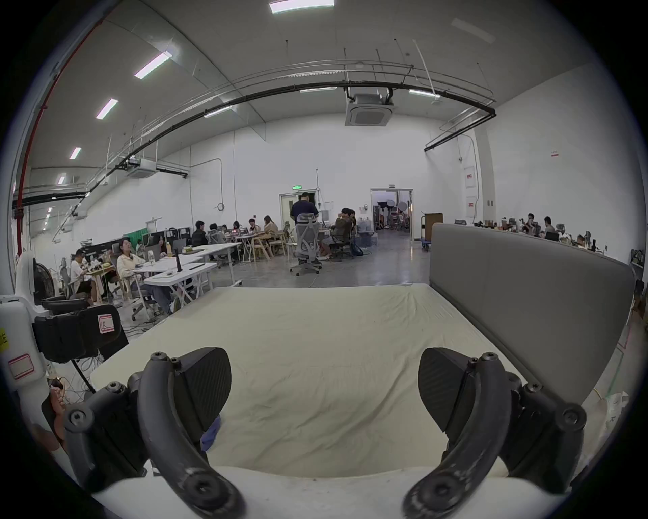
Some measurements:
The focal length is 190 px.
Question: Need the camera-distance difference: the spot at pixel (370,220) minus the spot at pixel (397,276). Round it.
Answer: 351 cm, approximately.

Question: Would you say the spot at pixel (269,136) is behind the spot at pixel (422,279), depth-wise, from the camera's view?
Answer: Yes.

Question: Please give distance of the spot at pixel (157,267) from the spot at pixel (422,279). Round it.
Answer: Close to 384 cm.

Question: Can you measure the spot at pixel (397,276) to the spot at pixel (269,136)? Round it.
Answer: Best guess: 718 cm.

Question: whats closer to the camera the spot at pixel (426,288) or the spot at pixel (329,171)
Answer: The spot at pixel (426,288), I think.

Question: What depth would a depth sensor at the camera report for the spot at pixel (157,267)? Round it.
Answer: About 153 cm.

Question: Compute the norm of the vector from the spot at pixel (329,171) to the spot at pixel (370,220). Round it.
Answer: Roughly 245 cm.

